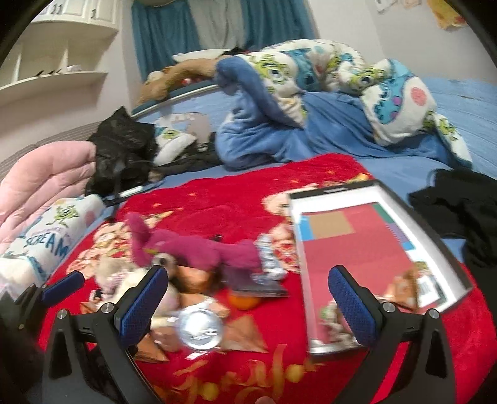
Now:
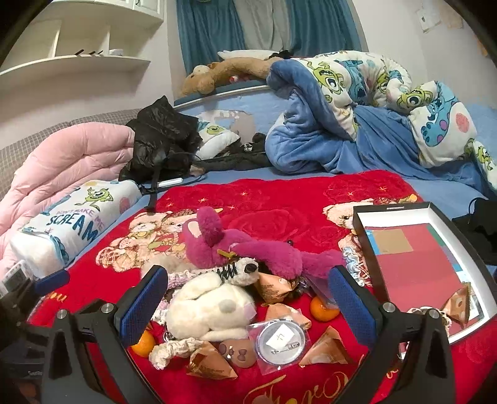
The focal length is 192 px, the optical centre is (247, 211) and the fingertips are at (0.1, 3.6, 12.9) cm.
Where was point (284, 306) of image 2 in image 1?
[200, 296]
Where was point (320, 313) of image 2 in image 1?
[236, 301]
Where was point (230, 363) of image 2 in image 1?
[160, 348]
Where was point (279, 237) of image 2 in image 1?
[216, 232]
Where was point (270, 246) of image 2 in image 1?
[187, 241]
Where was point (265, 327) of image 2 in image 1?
[182, 314]
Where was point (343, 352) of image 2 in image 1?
[260, 340]
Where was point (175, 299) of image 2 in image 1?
[116, 294]
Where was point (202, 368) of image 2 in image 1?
[137, 352]
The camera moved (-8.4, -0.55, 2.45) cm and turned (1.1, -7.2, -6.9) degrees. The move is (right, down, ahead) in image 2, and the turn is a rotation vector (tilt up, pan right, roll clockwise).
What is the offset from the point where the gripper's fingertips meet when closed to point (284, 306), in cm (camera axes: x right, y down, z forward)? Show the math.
In image 1: (200, 296)
Lens distortion: too large to triangulate
Depth by eye ≈ 19.0 cm
Right of the camera ≈ 4.0 cm
Down from the camera ≈ 10.5 cm
Offset = (right, down, depth) − fingertips = (4.0, 10.5, 19.0) − (0.1, 3.6, 12.9) = (3.9, 6.9, 6.1) cm
Is that point where the fingertips would close? no
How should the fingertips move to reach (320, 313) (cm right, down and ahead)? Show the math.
In image 1: (236, 301)
Lens distortion: too large to triangulate
Depth by eye ≈ 18.5 cm
Right of the camera ≈ 8.4 cm
Down from the camera ≈ 11.6 cm
Offset = (right, down, depth) − fingertips = (8.4, 11.6, 18.5) − (0.1, 3.6, 12.9) = (8.3, 8.0, 5.6) cm
Is that point where the fingertips would close? no
